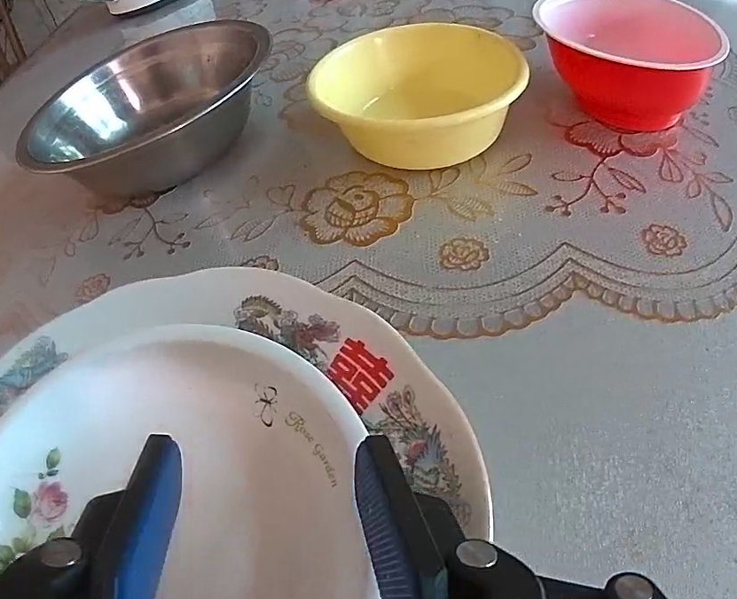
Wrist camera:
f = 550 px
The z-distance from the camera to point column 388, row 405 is 0.153 m.
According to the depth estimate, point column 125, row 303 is 0.192 m from the camera.
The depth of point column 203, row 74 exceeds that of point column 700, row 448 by 0.173 m.
